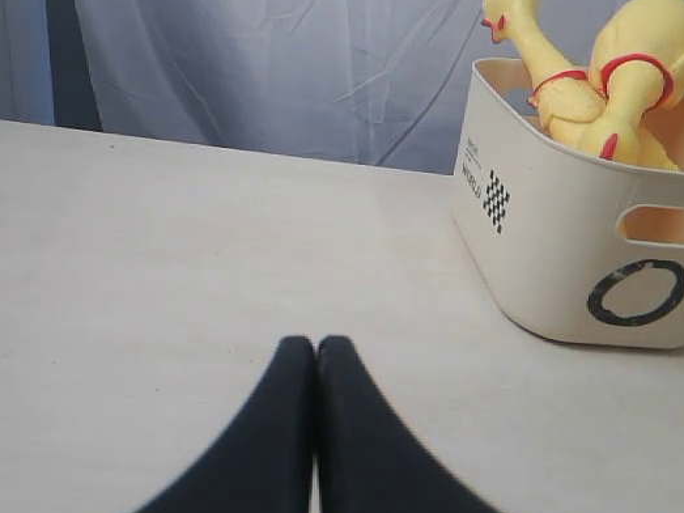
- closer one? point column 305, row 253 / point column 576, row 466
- It's point column 576, row 466.
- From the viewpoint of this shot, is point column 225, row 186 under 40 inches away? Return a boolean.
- true
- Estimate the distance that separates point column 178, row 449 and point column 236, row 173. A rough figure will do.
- I get 14 inches.
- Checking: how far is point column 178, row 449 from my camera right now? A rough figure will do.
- 14 inches from the camera.
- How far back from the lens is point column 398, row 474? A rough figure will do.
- Point column 398, row 474 sits about 3 inches away.
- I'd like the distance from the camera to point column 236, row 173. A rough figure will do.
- About 25 inches from the camera.
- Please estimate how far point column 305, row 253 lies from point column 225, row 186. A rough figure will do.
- 5 inches
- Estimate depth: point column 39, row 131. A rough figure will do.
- Somewhere near 26 inches.
